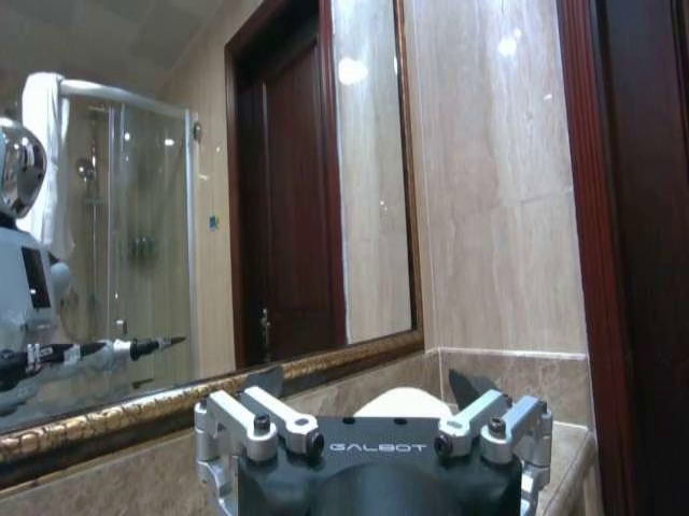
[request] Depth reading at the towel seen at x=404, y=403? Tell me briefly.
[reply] From the viewpoint of this photo, the towel seen at x=404, y=403 is 61.2 cm away.
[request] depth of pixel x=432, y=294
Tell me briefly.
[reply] Looking through the camera, pixel x=432, y=294 is about 101.5 cm away.
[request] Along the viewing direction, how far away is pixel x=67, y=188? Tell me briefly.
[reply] In this image, the depth of pixel x=67, y=188 is roughly 162.3 cm.
